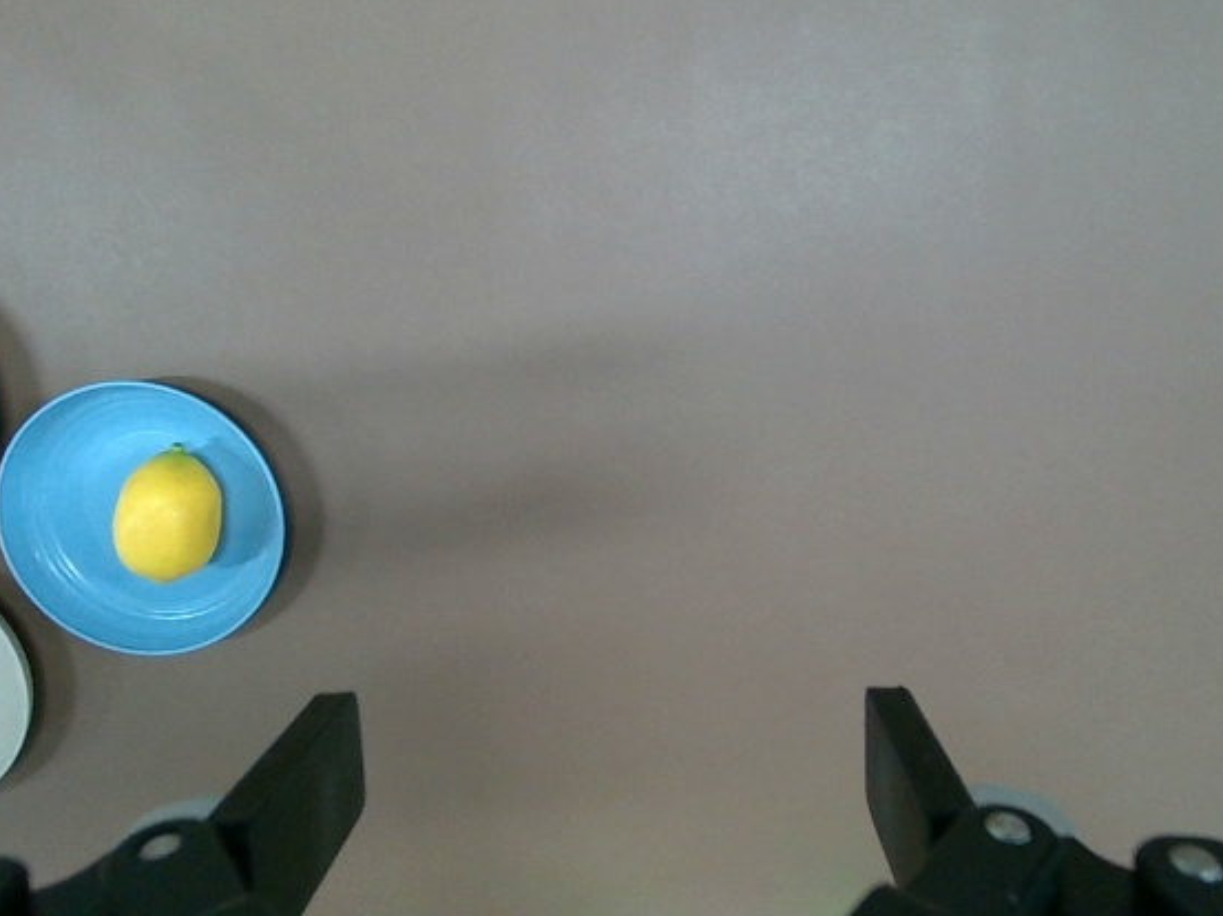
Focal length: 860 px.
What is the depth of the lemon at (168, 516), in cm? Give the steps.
Real span ≈ 8.3 cm
Edge pixels: (148, 578), (189, 454)
Span in the image = sqrt((189 - 148)^2 + (578 - 454)^2) = 131 px
Distance from the camera = focal length * real span / span in the image = 860 * 8.3 / 131 = 54.5 cm
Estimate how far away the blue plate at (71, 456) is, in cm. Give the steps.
Real span ≈ 19.7 cm
Edge pixels: (35, 413), (244, 623)
Span in the image = sqrt((244 - 35)^2 + (623 - 413)^2) = 296 px
Distance from the camera = focal length * real span / span in the image = 860 * 19.7 / 296 = 57.2 cm
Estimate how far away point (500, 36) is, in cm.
55.9
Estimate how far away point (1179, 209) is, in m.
0.581
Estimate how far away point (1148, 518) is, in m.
0.618
